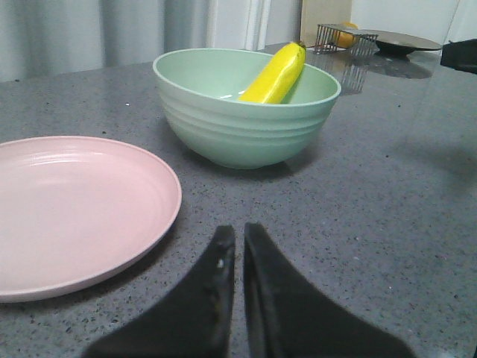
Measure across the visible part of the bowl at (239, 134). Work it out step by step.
Actual size ≈ 16.2 cm
Edge pixels: (161, 103), (328, 116)
Size in pixels = sqrt((328 - 161)^2 + (116 - 103)^2) = 168 px
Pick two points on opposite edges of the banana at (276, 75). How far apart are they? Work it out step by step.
Actual size ≈ 3.9 cm
Edge pixels: (265, 67), (290, 87)
Size in pixels = sqrt((290 - 265)^2 + (87 - 67)^2) = 32 px
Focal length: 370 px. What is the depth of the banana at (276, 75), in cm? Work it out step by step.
Depth = focal length * actual size / size in pixels = 370 * 3.9 / 32 = 45.1 cm
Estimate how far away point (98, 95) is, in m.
0.540
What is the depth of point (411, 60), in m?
1.083
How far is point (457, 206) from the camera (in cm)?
40.1
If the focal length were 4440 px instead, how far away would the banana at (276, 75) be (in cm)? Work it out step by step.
Depth = focal length * actual size / size in pixels = 4440 * 3.9 / 32 = 541.1 cm
